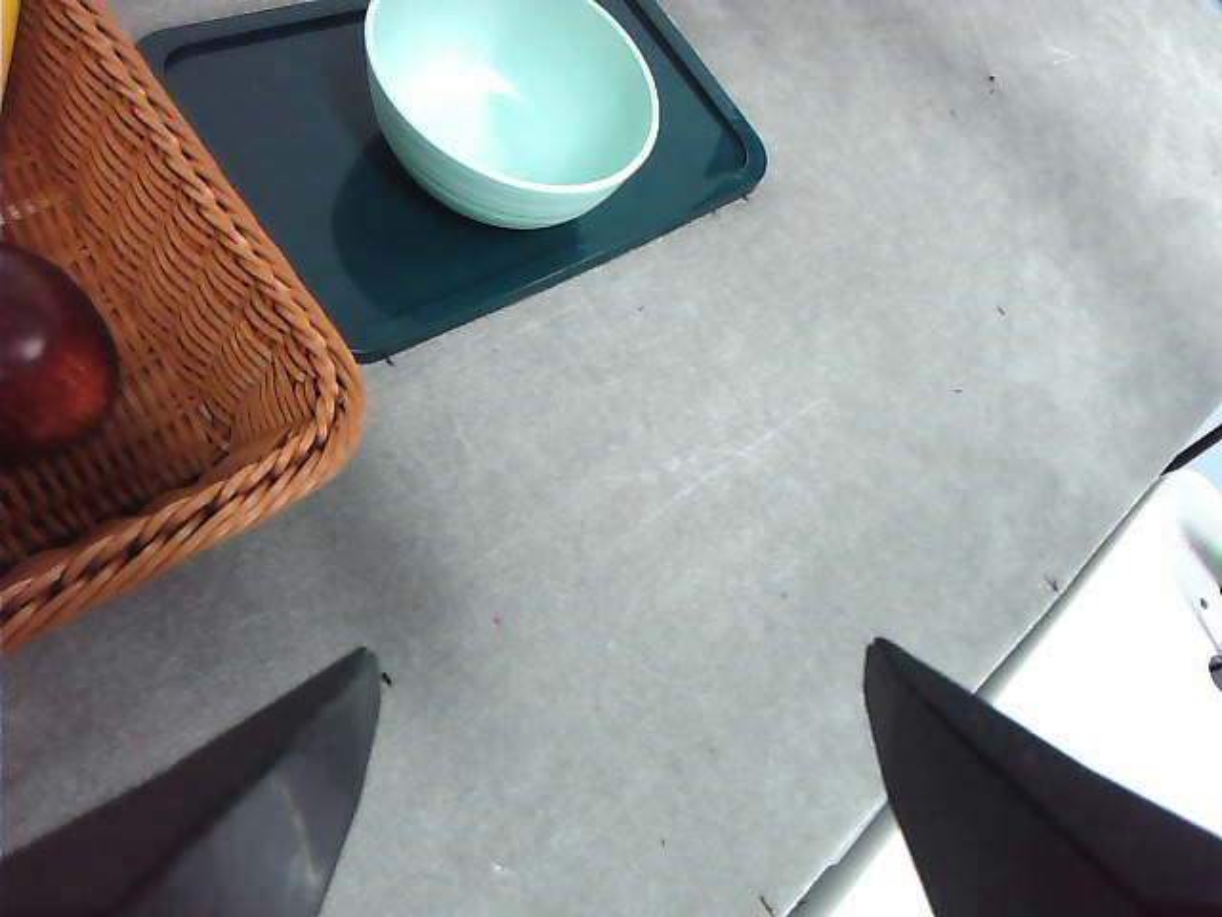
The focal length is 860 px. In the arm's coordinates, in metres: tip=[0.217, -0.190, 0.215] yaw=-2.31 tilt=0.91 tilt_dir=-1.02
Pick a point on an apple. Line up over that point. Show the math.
Apple: at (58, 348)
Spot straight below the gripper: (434, 824)
Gap right in the image ≈ -0.122 m
Gap up in the image ≈ 0.109 m
Image right, in the arm's axes = (cos(yaw), sin(yaw)) = (cos(-2.31), sin(-2.31)) = (-0.674, -0.739)
Image up, in the arm's axes = (-sin(yaw), cos(yaw)) = (0.739, -0.674)
Move = gap right · image right + gap up · image up = -0.122 · (-0.674, -0.739) + 0.109 · (0.739, -0.674) = (0.163, 0.017) m
Goal = tip + move = (0.217, -0.190) + (0.163, 0.017) = (0.380, -0.173) m
Distance to move = √(0.163² + 0.017²) = 0.164 m
Lined up to begin with (within 0.02 m)? 0.164 ≥ 0.02, so no
